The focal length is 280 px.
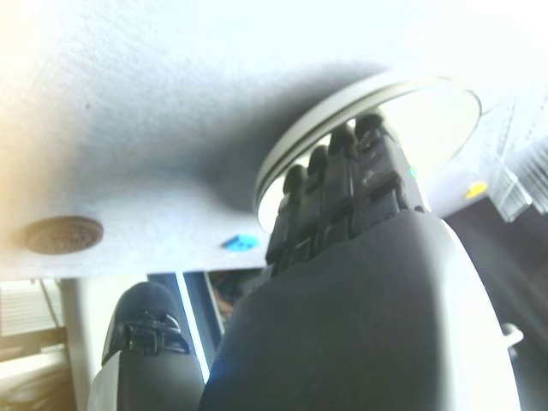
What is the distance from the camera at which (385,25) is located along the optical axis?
0.490 ft

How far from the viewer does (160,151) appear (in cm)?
16.4

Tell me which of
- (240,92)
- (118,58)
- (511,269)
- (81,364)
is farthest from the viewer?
(511,269)

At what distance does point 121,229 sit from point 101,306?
36.4 centimetres

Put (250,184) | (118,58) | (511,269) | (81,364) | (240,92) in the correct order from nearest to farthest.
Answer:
(118,58) → (240,92) → (250,184) → (81,364) → (511,269)

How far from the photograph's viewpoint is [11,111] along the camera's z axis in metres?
0.107

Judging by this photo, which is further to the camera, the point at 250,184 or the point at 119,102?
the point at 250,184

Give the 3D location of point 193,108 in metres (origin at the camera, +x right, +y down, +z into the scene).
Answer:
(-0.052, -0.058, 0.148)

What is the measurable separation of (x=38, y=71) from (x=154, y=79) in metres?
0.041

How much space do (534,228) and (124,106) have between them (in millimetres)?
971

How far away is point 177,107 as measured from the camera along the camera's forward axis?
0.143 m

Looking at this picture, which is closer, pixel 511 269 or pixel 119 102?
pixel 119 102

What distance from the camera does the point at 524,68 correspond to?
239 millimetres

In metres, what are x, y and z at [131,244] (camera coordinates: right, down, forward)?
(-0.140, 0.022, 0.245)

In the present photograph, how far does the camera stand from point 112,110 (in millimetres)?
129

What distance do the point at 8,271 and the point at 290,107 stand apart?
235 millimetres

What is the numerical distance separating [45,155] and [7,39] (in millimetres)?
58

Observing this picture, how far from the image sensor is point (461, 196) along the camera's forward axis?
0.666 m

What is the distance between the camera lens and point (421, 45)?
0.564 ft

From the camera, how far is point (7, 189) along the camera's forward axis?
139 mm

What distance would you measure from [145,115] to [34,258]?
0.501 feet

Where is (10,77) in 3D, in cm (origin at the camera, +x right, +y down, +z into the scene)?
(-10.2, -5.1, 9.8)

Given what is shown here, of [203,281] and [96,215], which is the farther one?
[203,281]
